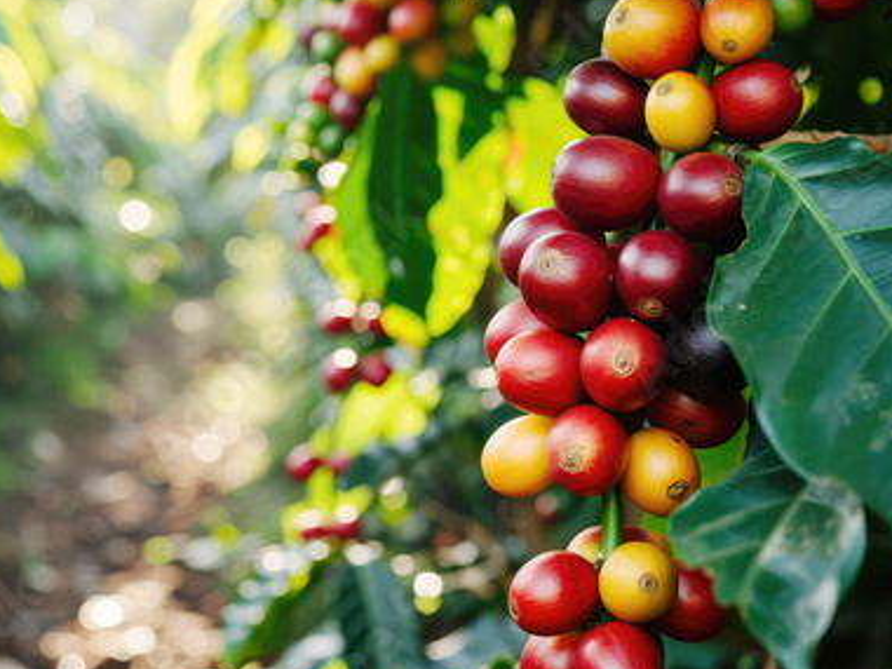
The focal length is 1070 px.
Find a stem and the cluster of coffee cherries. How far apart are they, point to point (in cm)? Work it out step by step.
Stem: at (611, 522), depth ≈ 17.4 cm
Cluster of coffee cherries: at (606, 620), depth ≈ 17.2 cm
Difference in the image plane ≈ 1.5 cm
Depth difference = 17.4 − 17.2 = 0.2 cm
Distance = √(difference in the image plane² + depth difference²) = √(1.5² + 0.2²) = 1.5 cm
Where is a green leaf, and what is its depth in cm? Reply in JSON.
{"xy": [775, 552], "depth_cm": 14.5}
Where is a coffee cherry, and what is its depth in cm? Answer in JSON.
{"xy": [534, 233], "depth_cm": 18.8}
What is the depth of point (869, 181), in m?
0.17
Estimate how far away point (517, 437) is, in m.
0.18
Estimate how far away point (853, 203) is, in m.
0.17
